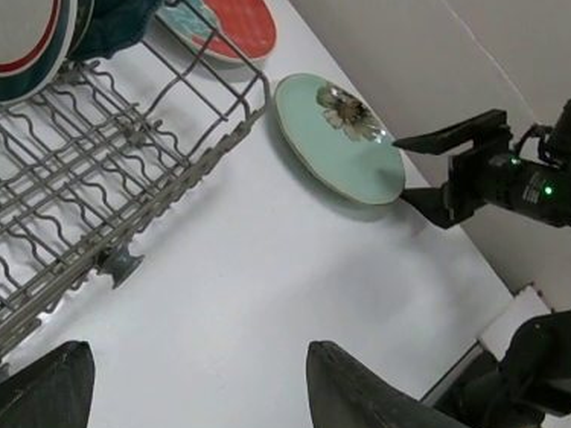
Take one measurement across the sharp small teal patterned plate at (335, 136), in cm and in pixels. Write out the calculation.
True size ≈ 19.7 cm
Edge pixels: (282, 81), (397, 197)
Size in pixels = √((397 - 282)² + (197 - 81)²) = 163 px
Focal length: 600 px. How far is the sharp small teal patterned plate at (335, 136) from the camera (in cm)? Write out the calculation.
Distance = focal length × true size / size in pixels = 600 × 19.7 / 163 = 72.5 cm
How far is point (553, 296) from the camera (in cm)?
81.6
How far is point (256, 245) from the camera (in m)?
0.58
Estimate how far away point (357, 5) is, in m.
0.86
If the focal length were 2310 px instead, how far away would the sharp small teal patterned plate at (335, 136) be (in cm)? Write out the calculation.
Distance = focal length × true size / size in pixels = 2310 × 19.7 / 163 = 279.2 cm
